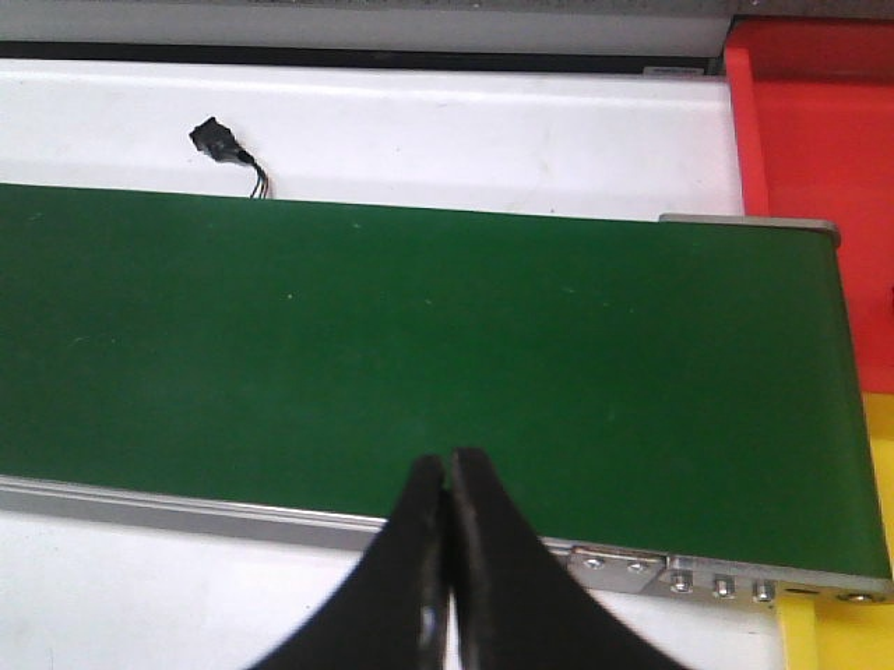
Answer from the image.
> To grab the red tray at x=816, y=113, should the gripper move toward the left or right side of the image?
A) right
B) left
A
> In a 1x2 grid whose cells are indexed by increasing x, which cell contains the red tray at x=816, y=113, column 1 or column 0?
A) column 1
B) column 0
A
